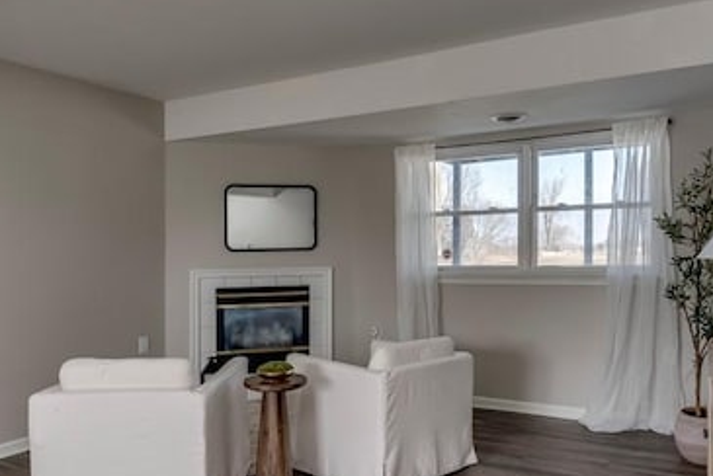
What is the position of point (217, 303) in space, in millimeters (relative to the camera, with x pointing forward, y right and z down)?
(5032, -1106, 528)

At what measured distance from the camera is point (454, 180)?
16.2ft

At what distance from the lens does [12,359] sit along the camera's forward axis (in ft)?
12.6

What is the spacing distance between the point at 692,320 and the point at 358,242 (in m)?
2.68

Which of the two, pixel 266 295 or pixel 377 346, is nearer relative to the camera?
pixel 377 346

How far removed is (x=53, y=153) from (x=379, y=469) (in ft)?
9.47

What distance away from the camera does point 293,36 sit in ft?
11.0

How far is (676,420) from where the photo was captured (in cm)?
354

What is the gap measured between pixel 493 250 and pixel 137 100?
2.93m

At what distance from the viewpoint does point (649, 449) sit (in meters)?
3.63

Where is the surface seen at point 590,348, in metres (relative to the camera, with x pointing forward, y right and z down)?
(4.27, 1.67, 0.78)

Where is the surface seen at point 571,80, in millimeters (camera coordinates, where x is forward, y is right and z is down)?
(3104, 1115, -812)

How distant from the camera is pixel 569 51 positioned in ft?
10.1

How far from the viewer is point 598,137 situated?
4.24 metres

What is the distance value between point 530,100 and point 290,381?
2.03 meters

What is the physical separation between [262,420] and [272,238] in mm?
2401

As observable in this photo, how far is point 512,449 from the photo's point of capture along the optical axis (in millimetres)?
3695

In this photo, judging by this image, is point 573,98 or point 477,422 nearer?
point 573,98

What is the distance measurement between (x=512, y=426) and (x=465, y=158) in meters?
2.05

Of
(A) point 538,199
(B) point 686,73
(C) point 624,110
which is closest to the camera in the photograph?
(B) point 686,73

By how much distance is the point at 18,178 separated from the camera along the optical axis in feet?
12.7

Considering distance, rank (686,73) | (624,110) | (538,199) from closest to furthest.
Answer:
(686,73) < (624,110) < (538,199)

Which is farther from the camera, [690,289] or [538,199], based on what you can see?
[538,199]
